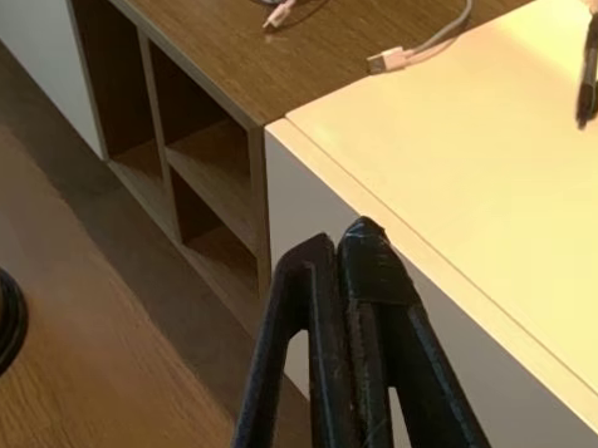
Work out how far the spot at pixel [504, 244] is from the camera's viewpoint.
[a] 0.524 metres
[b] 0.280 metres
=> a
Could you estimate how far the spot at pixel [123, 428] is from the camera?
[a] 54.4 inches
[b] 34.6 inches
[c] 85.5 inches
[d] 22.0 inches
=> b
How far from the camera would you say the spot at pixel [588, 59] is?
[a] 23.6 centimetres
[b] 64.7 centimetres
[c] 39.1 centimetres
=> b
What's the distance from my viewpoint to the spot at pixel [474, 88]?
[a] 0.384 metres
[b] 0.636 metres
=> b
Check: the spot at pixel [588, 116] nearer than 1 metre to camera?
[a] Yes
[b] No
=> a
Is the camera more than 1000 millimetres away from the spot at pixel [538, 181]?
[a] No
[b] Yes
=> a
